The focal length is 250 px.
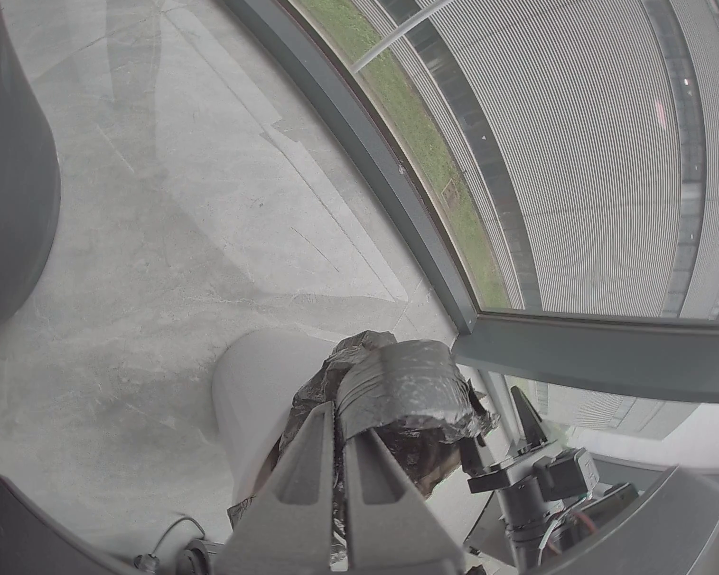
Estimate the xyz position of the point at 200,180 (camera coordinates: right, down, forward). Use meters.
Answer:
(-0.217, -0.148, 0.279)

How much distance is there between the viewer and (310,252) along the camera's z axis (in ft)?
1.311

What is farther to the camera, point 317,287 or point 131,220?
point 317,287

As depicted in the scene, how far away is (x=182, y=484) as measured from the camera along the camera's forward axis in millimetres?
261

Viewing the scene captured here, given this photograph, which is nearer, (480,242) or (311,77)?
(311,77)

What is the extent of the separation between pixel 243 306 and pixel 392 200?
1.130 feet

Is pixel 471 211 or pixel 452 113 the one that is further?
pixel 471 211

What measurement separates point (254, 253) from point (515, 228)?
508mm

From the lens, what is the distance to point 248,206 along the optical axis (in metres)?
0.327

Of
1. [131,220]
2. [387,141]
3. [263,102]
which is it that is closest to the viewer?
[131,220]

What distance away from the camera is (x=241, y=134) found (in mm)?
308

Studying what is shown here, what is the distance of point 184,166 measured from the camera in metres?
0.262

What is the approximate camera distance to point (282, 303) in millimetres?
372

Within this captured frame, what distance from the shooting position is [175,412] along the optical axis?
0.873ft

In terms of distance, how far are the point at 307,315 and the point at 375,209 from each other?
0.833 feet

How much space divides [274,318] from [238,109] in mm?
337

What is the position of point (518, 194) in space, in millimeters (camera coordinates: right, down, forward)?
(306, -174, 411)

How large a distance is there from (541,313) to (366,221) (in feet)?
1.773

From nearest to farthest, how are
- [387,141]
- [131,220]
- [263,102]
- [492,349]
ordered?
[131,220], [263,102], [387,141], [492,349]

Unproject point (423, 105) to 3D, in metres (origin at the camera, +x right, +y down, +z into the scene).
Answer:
(0.120, -0.322, 0.370)

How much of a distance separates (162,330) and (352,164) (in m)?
0.429

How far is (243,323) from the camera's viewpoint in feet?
1.094

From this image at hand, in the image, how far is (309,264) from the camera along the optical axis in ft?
1.312
